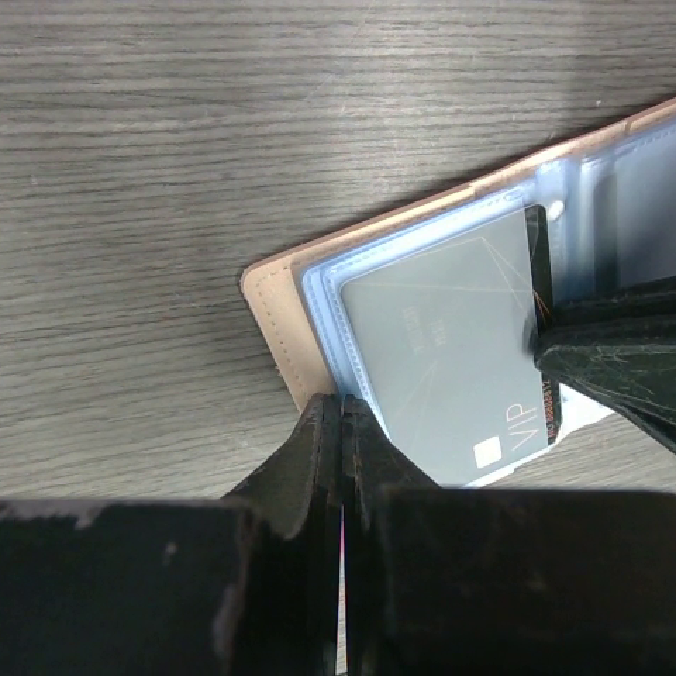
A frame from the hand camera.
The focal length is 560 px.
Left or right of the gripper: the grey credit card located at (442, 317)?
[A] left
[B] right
B
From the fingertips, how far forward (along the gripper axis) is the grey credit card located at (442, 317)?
13 mm.
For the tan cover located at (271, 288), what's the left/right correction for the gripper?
Left by 15 mm.
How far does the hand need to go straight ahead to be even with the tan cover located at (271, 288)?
10 mm.
